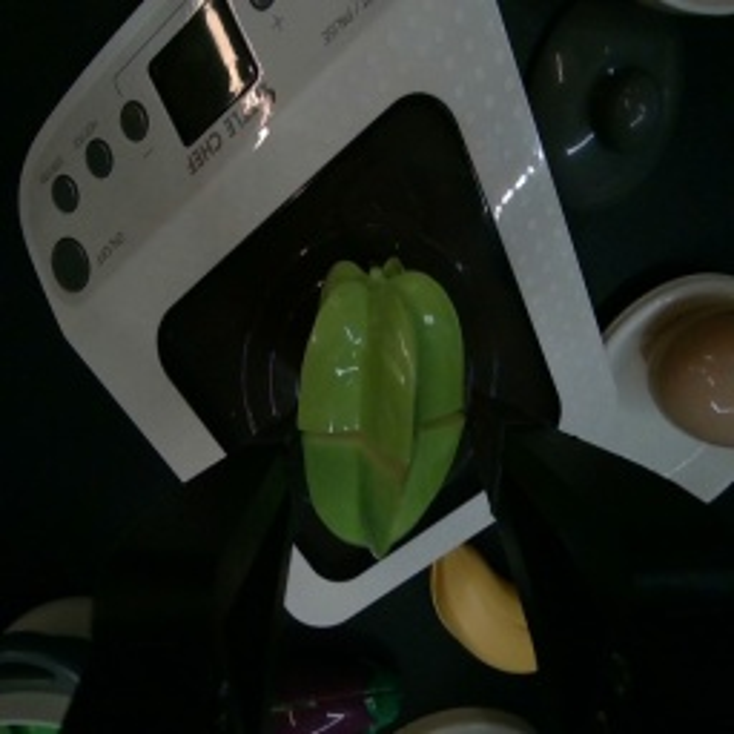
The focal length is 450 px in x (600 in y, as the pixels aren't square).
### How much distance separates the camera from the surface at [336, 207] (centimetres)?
Looks like 13.9 centimetres.

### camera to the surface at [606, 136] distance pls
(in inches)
Approximately 5.9 inches.

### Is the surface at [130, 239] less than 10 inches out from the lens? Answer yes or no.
yes

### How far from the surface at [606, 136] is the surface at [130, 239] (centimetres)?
They're about 15.6 centimetres apart.

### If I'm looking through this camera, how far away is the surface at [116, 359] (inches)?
About 5.9 inches.

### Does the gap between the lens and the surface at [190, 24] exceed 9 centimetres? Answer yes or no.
yes

